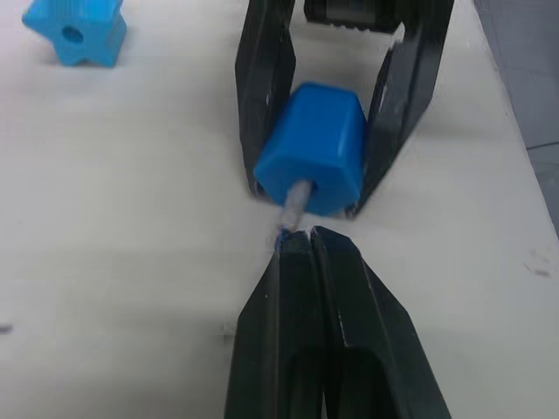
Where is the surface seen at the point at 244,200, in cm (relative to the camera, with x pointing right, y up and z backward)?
(-1.2, 0.3, -11.9)

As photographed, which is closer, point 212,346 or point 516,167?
point 212,346

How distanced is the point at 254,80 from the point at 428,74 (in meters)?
0.051

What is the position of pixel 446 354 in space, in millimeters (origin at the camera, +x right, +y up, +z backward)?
(48, -42, -97)

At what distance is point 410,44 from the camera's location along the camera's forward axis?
100 millimetres

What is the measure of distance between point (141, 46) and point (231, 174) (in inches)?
3.42

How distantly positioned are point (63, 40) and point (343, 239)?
0.139 metres

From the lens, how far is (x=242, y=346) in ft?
0.201

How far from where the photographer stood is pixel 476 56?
0.546 feet

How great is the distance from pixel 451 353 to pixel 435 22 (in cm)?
9.6

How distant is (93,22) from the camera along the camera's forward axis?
13.4 cm

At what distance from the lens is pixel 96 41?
0.139 metres

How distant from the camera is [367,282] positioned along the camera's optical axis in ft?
0.223

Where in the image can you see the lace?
[293, 206]

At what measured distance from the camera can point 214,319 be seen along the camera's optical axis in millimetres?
99

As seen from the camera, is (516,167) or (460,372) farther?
(516,167)

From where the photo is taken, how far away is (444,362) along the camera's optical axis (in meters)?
0.096
